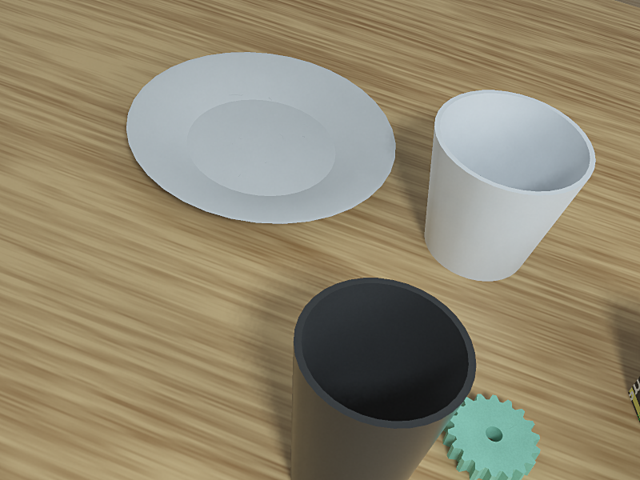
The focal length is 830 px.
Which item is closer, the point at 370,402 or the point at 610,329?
the point at 370,402

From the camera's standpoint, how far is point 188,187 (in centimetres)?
49.1

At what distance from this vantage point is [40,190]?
491 mm

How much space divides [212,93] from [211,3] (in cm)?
13.0

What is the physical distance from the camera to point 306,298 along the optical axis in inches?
18.20

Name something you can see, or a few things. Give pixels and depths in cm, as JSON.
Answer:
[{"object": "plate", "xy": [261, 138], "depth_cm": 54.8}, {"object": "gear", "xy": [488, 454], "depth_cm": 39.7}, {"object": "cup", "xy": [374, 375], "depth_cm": 37.4}]

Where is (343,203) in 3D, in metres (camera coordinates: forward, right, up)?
(0.496, 0.014, 0.022)

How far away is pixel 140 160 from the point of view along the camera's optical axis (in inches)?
19.52

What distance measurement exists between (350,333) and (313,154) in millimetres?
212

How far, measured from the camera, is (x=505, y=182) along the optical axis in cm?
51.4

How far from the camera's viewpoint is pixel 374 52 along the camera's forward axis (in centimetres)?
64.6

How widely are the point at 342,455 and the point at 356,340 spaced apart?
5.8 centimetres

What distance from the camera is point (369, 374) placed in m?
0.37

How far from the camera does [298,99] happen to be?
0.58 meters

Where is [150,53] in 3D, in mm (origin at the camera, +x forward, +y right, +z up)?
(603, -123, 135)

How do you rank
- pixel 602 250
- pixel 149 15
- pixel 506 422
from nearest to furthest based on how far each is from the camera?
pixel 506 422 → pixel 602 250 → pixel 149 15

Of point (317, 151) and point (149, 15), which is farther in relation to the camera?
point (149, 15)

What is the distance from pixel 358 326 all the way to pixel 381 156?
0.20 metres
